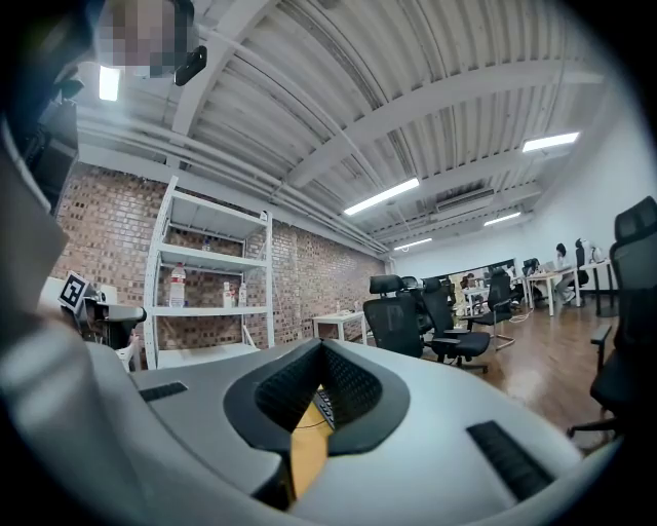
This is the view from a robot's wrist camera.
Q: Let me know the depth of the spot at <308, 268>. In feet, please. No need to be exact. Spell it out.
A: Nine feet
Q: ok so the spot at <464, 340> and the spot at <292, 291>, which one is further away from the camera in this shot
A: The spot at <292, 291>
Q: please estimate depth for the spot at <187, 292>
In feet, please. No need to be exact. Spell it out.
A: Four feet
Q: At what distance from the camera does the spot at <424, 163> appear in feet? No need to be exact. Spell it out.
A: Seven feet
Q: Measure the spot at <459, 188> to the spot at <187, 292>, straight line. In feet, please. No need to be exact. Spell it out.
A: Fifteen feet
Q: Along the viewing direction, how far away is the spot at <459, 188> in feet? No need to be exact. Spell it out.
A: Eight feet
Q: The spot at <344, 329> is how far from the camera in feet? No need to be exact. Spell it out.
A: Ten feet
